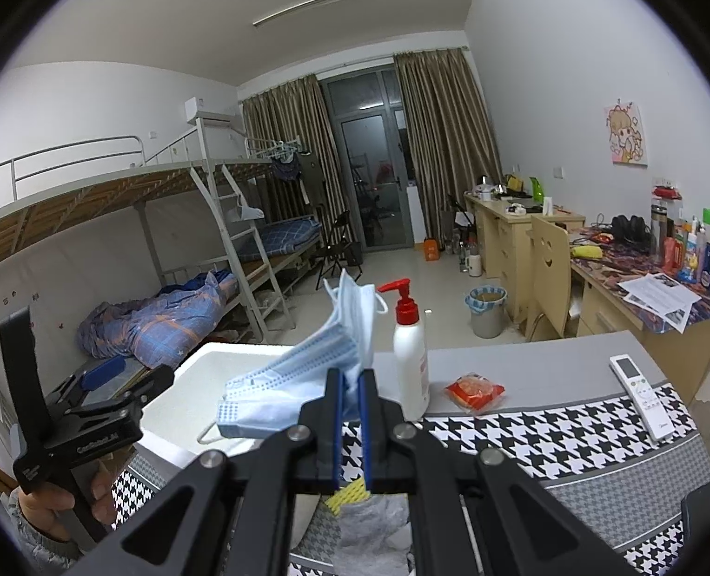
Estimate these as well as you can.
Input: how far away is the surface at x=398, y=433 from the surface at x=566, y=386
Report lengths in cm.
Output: 41.9 centimetres
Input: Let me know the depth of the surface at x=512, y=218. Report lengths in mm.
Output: 1501 millimetres
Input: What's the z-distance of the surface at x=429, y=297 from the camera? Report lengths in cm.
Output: 240.0 centimetres
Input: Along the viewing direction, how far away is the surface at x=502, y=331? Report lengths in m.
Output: 1.714 metres
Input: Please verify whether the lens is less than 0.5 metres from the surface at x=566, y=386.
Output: Yes
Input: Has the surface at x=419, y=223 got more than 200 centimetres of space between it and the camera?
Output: Yes
